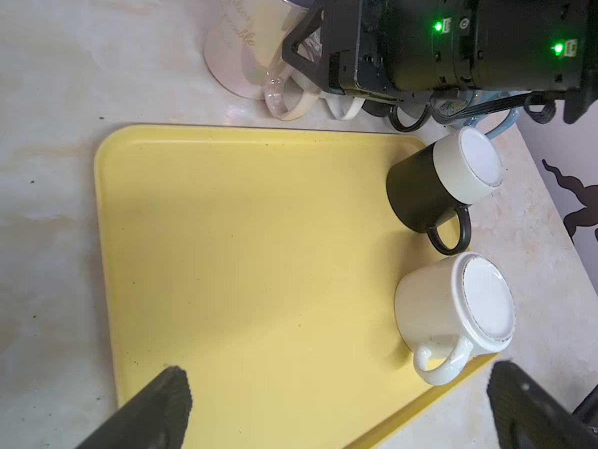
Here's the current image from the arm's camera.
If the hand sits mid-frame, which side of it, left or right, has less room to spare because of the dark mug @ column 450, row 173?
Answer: right
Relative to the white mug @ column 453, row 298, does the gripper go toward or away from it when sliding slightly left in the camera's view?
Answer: away from
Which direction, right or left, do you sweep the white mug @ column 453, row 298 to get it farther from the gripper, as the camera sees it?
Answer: right
